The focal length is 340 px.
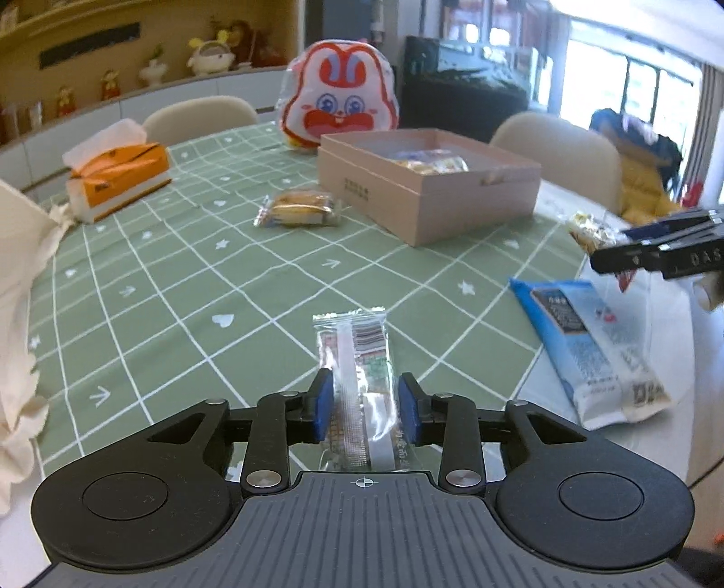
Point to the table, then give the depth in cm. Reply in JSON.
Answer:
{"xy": [180, 281], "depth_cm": 25.3}

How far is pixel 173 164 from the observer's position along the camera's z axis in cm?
52.3

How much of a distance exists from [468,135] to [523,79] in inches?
22.09

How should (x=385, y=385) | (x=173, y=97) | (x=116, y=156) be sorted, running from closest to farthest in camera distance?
1. (x=385, y=385)
2. (x=116, y=156)
3. (x=173, y=97)

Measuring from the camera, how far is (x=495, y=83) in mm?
1763

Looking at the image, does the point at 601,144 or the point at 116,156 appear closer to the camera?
the point at 116,156

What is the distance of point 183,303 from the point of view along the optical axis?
231 millimetres

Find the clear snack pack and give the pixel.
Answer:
(357, 362)

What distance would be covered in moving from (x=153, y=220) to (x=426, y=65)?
2379 millimetres

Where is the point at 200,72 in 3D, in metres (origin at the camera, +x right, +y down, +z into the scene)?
(-0.710, -0.995, 1.113)

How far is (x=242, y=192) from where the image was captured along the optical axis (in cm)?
40.3

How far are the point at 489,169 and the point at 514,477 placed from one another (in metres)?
0.308

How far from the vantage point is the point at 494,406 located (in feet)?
0.561

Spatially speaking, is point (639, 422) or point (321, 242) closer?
point (639, 422)

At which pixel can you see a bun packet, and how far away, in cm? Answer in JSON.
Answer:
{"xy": [297, 208], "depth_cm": 31.9}

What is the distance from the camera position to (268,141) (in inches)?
24.11

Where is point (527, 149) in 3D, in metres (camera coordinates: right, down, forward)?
(0.438, -0.398, 0.763)

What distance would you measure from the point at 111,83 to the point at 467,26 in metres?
2.643

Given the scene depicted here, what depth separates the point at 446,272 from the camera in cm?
27.0

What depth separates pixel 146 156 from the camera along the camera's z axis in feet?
1.328
